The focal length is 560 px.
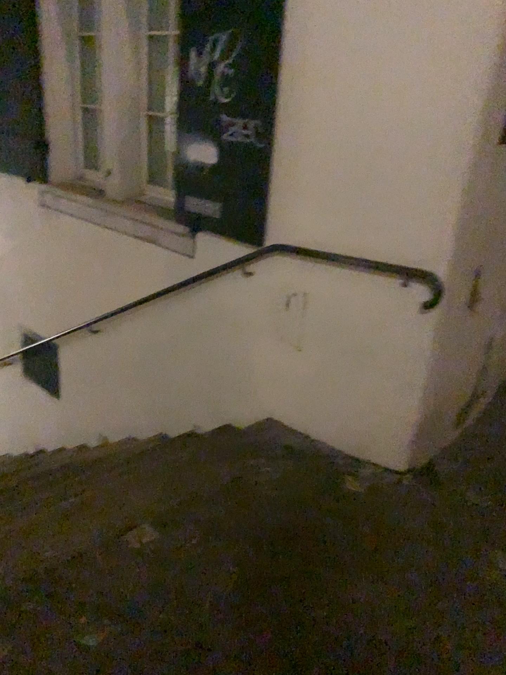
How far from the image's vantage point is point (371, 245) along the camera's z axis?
2.24 metres

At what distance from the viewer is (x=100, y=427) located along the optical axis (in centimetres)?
412

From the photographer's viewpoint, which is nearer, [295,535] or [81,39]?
[295,535]

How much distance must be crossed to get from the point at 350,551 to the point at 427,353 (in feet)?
2.59

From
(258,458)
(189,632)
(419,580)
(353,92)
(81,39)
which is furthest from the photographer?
(81,39)

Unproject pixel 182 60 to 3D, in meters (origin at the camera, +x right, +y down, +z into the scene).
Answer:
(-0.34, -1.29, 2.68)

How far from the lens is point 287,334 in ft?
8.69

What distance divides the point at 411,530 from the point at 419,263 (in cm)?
98

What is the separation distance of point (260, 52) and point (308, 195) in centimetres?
62

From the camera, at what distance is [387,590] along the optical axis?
174cm

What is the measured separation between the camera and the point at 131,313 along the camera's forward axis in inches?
140

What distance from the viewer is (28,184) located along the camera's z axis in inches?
157

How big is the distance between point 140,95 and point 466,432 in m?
2.55

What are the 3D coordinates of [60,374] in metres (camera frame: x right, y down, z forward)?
(-1.52, 0.35, 4.45)

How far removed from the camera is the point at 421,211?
6.72ft

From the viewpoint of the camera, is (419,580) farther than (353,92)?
No

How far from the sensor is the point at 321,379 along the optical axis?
255cm

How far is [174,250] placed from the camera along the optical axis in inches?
123

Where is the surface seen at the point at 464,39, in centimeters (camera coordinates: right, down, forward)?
(69, -94, 181)

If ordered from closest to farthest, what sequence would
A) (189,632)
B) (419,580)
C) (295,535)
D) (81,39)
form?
(189,632)
(419,580)
(295,535)
(81,39)

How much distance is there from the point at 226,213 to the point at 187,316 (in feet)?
2.40

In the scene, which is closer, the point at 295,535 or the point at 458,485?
the point at 295,535

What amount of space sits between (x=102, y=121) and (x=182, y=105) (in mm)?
1199
